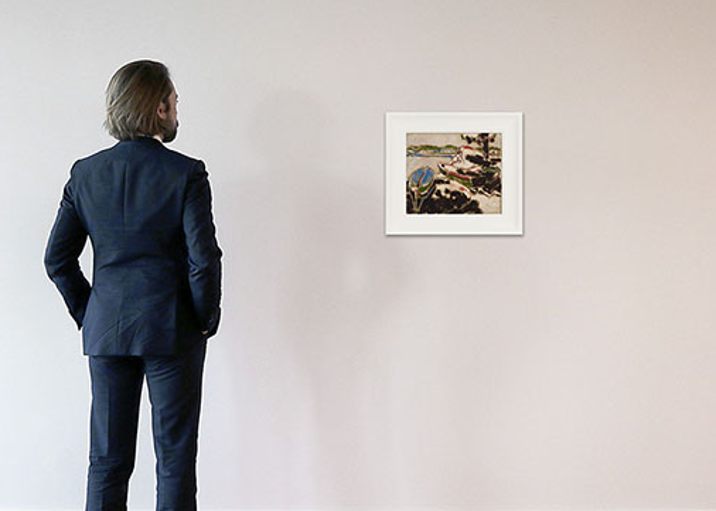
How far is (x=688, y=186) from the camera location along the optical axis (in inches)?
113

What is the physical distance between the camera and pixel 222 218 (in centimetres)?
297

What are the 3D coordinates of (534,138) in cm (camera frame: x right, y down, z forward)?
(66, -44, 290)

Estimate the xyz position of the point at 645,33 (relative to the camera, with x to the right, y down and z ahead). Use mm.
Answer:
(1077, -832, 2862)

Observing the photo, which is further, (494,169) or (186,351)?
(494,169)

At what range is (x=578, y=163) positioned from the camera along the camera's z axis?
2892 millimetres

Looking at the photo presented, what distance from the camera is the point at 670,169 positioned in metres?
2.87

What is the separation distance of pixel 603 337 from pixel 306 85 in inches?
57.5

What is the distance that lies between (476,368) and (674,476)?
0.85m

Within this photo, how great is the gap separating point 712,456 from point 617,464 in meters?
0.36

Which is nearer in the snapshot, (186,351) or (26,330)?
(186,351)

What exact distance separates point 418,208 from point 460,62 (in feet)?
1.85

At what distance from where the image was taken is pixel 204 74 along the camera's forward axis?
2.96 m

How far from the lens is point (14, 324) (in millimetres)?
3045

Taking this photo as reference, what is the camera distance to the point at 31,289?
3.04 meters

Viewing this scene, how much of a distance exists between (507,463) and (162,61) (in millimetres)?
1981

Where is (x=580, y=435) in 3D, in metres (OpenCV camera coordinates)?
(0.84, 0.68, 2.93)

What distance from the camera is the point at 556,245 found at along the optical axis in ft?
9.55

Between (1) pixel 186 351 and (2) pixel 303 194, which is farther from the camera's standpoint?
(2) pixel 303 194

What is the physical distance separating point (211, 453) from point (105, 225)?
1063mm

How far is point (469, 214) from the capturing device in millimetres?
2925
